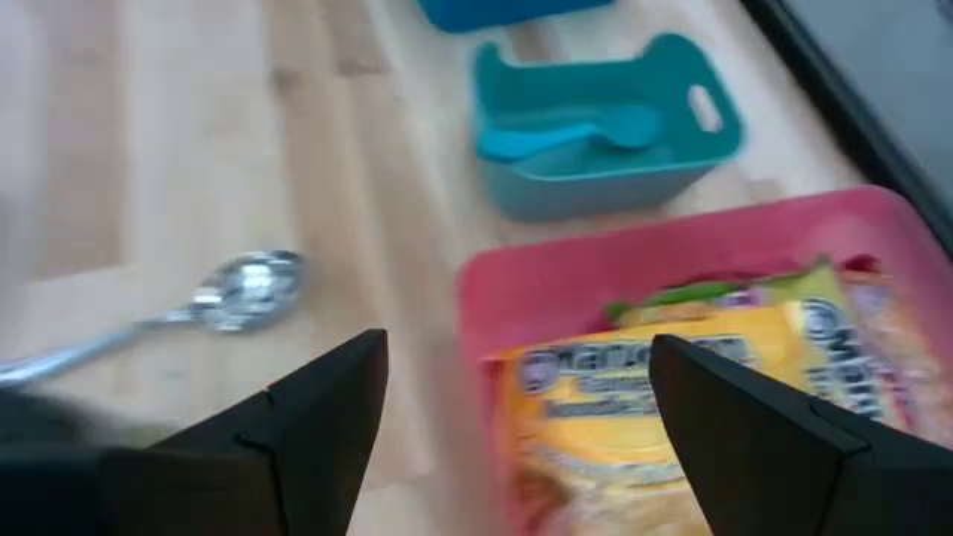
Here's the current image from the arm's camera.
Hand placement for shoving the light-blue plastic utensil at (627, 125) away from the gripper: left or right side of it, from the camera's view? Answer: Left.
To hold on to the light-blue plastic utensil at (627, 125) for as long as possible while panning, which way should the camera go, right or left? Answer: Right.
